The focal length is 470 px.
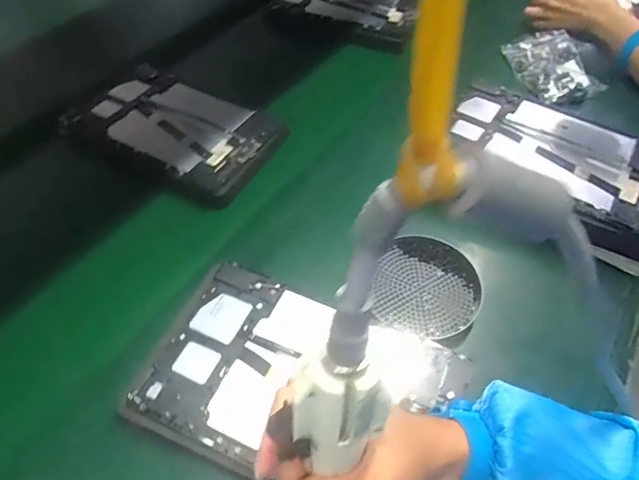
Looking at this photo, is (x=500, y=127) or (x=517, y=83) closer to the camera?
(x=500, y=127)

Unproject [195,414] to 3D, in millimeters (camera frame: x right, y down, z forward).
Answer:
(-96, 134, 364)

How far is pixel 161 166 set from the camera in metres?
0.541

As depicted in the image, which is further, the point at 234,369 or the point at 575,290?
the point at 575,290

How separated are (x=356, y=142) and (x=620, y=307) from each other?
0.319m

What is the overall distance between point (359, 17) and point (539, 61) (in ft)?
0.923

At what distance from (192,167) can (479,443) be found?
40.5 centimetres

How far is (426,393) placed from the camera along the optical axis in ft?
1.213

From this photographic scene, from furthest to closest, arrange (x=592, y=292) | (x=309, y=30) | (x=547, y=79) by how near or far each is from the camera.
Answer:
(x=309, y=30) > (x=547, y=79) > (x=592, y=292)

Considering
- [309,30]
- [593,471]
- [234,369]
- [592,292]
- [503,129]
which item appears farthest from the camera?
[309,30]

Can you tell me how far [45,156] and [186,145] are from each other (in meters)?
0.175

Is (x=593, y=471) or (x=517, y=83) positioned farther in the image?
(x=517, y=83)

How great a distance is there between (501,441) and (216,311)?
0.251 metres

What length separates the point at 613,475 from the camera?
0.278 m

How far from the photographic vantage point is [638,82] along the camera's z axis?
608 mm

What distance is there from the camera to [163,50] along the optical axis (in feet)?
2.528

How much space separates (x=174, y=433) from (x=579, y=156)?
465 millimetres

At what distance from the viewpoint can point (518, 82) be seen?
64.7cm

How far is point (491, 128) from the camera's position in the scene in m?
0.519

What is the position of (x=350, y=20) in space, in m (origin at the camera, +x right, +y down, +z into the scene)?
(0.050, -0.347, 0.741)

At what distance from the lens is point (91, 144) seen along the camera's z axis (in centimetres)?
56.7

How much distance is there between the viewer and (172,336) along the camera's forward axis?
0.406 metres

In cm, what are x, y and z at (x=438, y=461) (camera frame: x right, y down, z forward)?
(7.0, 13.0, 27.3)
